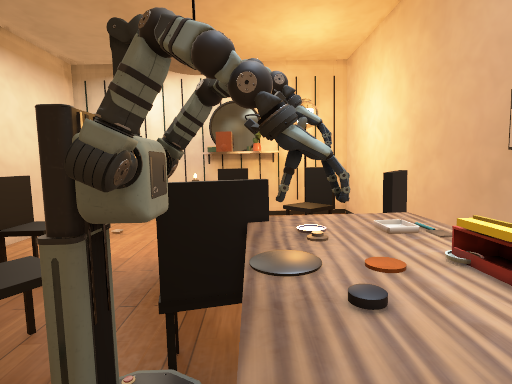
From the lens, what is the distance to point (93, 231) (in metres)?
0.849

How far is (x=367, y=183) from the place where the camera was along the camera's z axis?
4.866 m

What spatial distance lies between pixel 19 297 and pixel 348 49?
5569 millimetres

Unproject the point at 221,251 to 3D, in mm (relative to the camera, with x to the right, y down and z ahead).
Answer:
(-143, 247, 1251)

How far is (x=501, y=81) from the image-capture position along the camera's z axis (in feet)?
7.308

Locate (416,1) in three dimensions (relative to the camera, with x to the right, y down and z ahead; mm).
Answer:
(1766, -2096, 3323)

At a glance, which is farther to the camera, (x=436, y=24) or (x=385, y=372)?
(x=436, y=24)

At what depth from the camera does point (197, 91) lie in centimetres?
98.0

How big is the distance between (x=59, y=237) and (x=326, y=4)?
404.6 cm

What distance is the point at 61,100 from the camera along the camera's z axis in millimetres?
5354

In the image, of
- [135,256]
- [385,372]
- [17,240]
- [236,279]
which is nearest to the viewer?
[385,372]

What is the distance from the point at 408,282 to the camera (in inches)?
24.09

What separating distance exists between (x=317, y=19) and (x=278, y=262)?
4.273 meters

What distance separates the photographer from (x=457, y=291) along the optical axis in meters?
0.565

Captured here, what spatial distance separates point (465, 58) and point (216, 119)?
4.063 meters

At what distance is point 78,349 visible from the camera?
2.593 feet

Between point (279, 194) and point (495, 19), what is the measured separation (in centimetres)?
281.6

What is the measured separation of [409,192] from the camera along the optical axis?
11.717ft

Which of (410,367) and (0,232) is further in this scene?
(0,232)

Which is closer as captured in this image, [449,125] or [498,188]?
[498,188]

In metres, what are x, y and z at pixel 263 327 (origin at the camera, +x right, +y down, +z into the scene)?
(0.011, 0.205, 0.457)

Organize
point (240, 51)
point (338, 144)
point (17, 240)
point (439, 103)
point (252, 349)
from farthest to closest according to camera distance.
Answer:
point (338, 144) → point (240, 51) → point (17, 240) → point (439, 103) → point (252, 349)

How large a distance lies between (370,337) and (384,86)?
14.426ft
